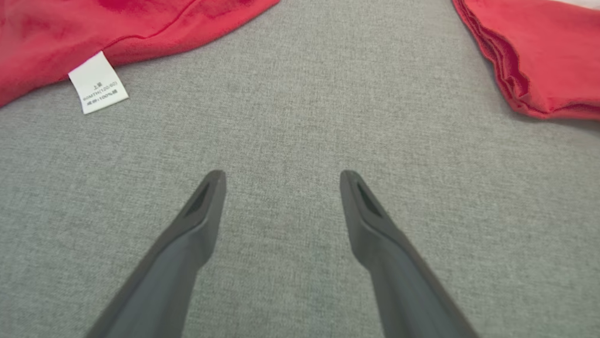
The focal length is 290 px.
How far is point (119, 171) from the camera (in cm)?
14.5
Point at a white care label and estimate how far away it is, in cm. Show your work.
Pixel: (95, 79)
Opposite edges: (77, 93), (116, 73)
Apparent span = √((116 - 77)² + (93 - 73)²) = 44 px
Real span ≈ 2.6 cm
Depth = focal length × real span / apparent span = 290 × 2.6 / 44 = 17.1 cm
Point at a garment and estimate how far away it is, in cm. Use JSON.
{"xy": [139, 10], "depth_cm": 18.7}
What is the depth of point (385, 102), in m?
0.174
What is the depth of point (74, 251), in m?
0.128
